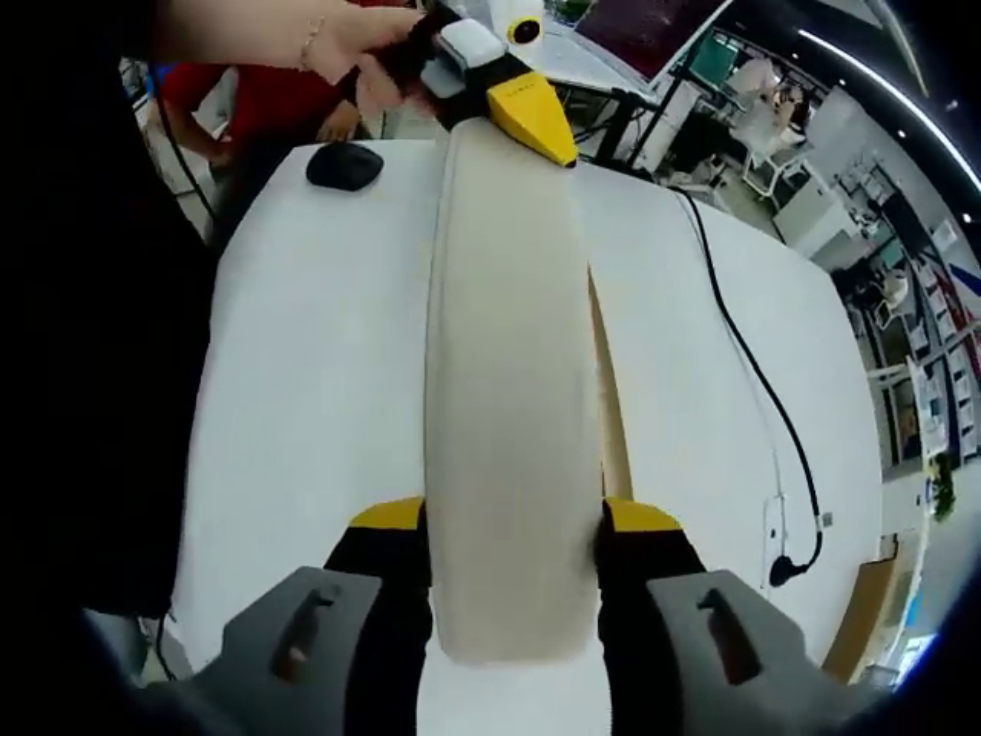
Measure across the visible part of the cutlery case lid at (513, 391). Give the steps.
True size: about 5.9 cm
Endpoints: (425, 391), (600, 391)
Apparent size = 600 - 425 = 175 px
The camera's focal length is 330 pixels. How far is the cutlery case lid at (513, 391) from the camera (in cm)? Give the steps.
Depth = focal length * true size / apparent size = 330 * 5.9 / 175 = 11.1 cm
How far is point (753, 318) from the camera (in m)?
0.33
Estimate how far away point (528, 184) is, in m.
0.12
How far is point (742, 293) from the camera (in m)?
0.34
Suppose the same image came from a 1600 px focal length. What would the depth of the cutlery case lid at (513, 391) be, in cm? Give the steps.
Depth = focal length * true size / apparent size = 1600 * 5.9 / 175 = 53.9 cm
